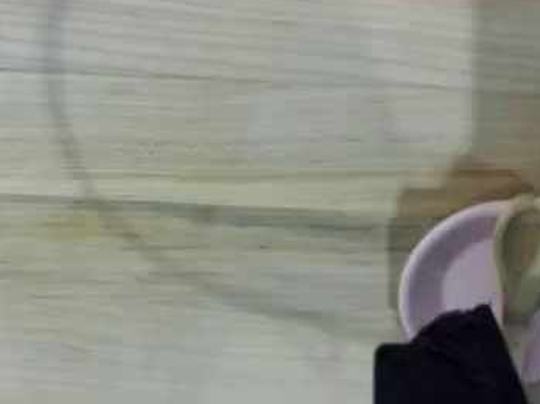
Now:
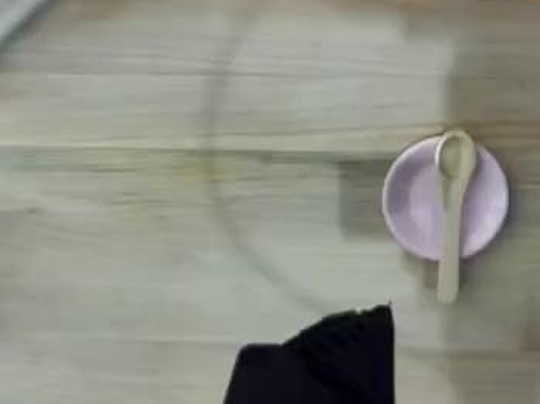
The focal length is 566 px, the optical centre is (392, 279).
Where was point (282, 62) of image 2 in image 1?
[221, 56]
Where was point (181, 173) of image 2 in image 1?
[64, 234]
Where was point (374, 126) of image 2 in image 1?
[388, 172]
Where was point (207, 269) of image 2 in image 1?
[125, 369]
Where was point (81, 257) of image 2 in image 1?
out of view
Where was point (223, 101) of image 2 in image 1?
[120, 122]
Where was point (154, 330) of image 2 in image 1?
out of view
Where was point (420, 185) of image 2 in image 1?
[462, 270]
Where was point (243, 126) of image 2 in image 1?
[160, 164]
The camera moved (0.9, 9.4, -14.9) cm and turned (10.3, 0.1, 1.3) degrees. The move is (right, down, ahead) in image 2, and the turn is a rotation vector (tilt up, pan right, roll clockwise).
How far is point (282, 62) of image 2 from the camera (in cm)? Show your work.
Match in image 1: (221, 56)
Lens distortion: small
Corrected for the turn = (221, 56) rotated by (-10.3, -0.1, -1.3) degrees = (225, 170)
Disparity in y = 170 − 62 = 108 px
Pixels from centre = 170 − 279 = -109 px
Depth = (focal length × move down − pixels from centre × move ahead) ÷ disparity = (566 × 9.4 − (-109) × (-14.9)) ÷ 108 = (5320.4 − 1624.1) ÷ 108 = 3696.3 ÷ 108 = 34.2 cm
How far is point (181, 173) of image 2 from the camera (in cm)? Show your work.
Match in image 1: (64, 234)
Lens distortion: small
Corrected for the turn = (64, 234) rotated by (-10.3, -0.1, -1.3) degrees = (62, 344)
Disparity in y = 344 − 173 = 171 px
Pixels from centre = 344 − 279 = 65 px
Depth = (focal length × move down − pixels from centre × move ahead) ÷ disparity = (566 × 9.4 − 65 × (-14.9)) ÷ 171 = (5320.4 − (-968.5)) ÷ 171 = 6288.9 ÷ 171 = 36.8 cm
